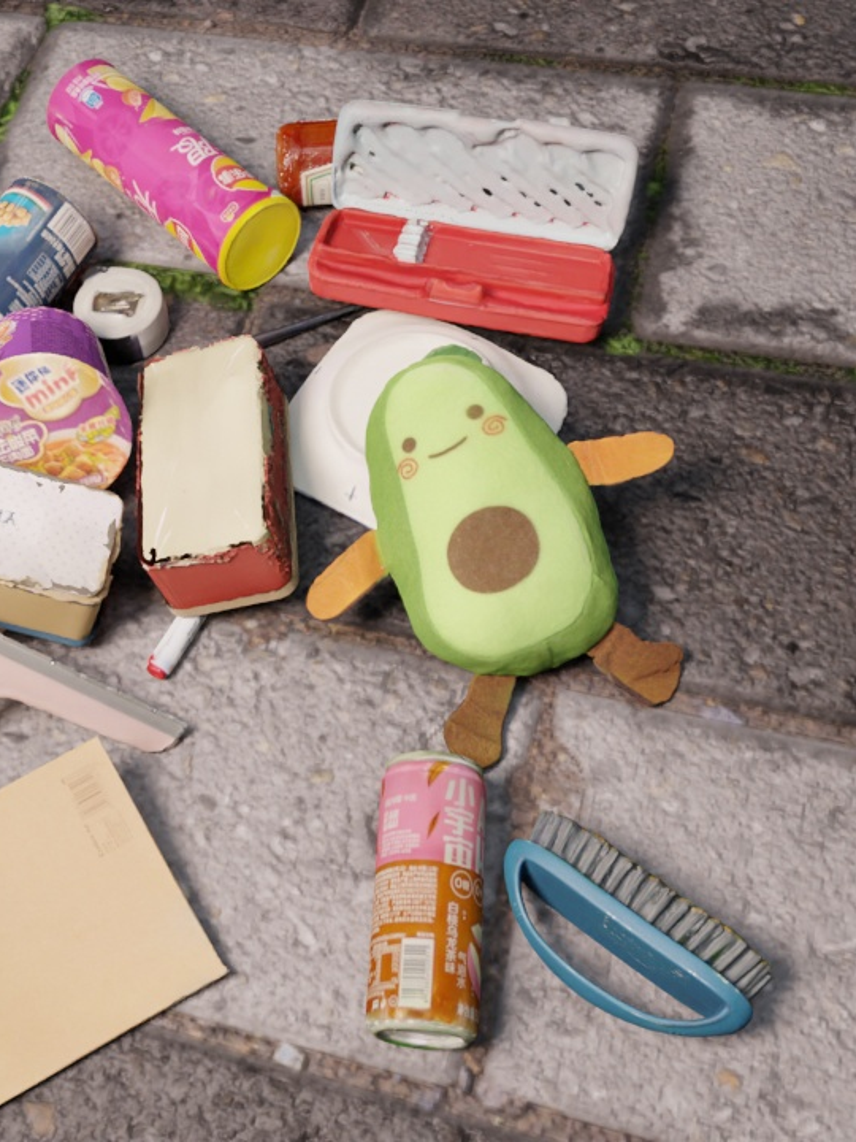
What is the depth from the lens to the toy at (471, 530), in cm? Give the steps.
Opposite edges: (482, 358), (482, 768)
True span across the view ≈ 23.7 cm
Span in pixels = 768 - 358 = 410 px
Focal length ≈ 1450 px
Distance from the camera = focal length · true span / span in pixels = 1450 · 23.7 / 410 = 83.8 cm
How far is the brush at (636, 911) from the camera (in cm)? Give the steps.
Opposite edges: (505, 852), (747, 1023)
True span across the view ≈ 15.2 cm
Span in pixels = √((747 - 505)² + (1023 - 852)²) = 296 px
Distance from the camera = focal length · true span / span in pixels = 1450 · 15.2 / 296 = 74.5 cm
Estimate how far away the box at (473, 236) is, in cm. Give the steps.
Opposite edges: (330, 180), (625, 228)
True span across the view ≈ 19.8 cm
Span in pixels = √((625 - 330)² + (228 - 180)²) = 299 px
Distance from the camera = focal length · true span / span in pixels = 1450 · 19.8 / 299 = 96.0 cm
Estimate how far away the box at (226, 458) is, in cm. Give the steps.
Opposite edges: (202, 346), (220, 613)
True span across the view ≈ 16.4 cm
Span in pixels = √((220 - 202)² + (613 - 346)²) = 268 px
Distance from the camera = focal length · true span / span in pixels = 1450 · 16.4 / 268 = 88.7 cm
